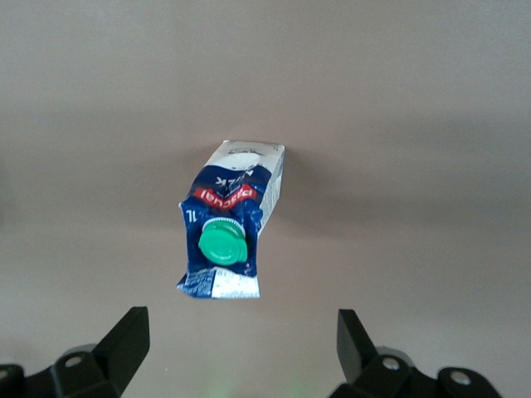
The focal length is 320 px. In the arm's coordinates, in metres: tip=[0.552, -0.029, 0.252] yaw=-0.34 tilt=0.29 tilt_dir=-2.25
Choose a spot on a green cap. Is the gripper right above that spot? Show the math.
Green cap: at (221, 242)
Going straight down, the gripper lands at: (268, 207)
Offset right in the image ≈ -0.025 m
Offset up in the image ≈ 0.009 m, after correcting for the viewing angle (in raw pixels, the point is below the landing spot)
Image right, in the arm's axes = (cos(yaw), sin(yaw)) = (cos(-0.34), sin(-0.34)) = (0.943, -0.333)
Image up, in the arm's axes = (-sin(yaw), cos(yaw)) = (0.333, 0.943)
Move = offset right × image right + offset up × image up = -0.025 × (0.943, -0.333) + 0.009 × (0.333, 0.943) = (-0.021, 0.017) m
Target = tip + move = (0.552, -0.029) + (-0.021, 0.017) = (0.531, -0.012) m
Length of the move = √((-0.021)² + 0.017²) = 0.027 m
Lined up (within 0.02 m)? 0.027 ≥ 0.02, so no
